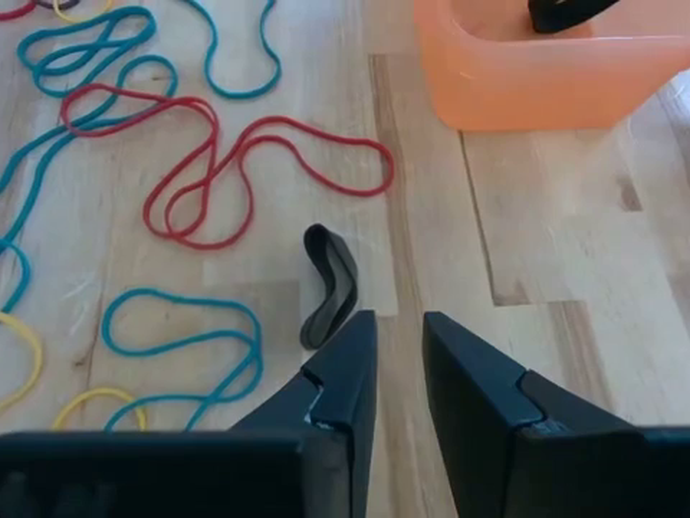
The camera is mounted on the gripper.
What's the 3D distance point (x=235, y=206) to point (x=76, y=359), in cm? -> 9.4 cm
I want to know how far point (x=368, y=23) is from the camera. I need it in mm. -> 279 mm
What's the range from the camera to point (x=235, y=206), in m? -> 0.230 m
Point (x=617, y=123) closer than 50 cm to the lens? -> Yes
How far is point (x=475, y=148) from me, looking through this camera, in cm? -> 24.4 cm
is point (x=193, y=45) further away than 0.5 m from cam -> No
